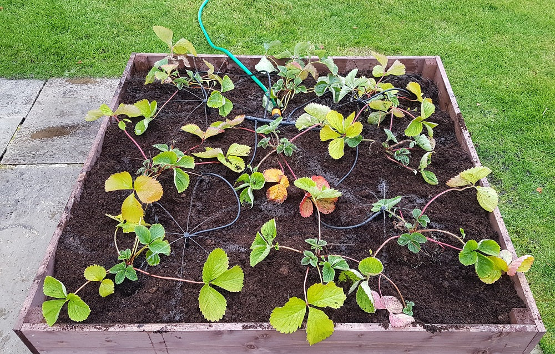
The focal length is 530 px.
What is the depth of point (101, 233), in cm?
137.1
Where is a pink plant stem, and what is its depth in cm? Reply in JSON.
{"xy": [167, 277], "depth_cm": 127.4}
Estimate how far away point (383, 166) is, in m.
1.546
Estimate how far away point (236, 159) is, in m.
1.476
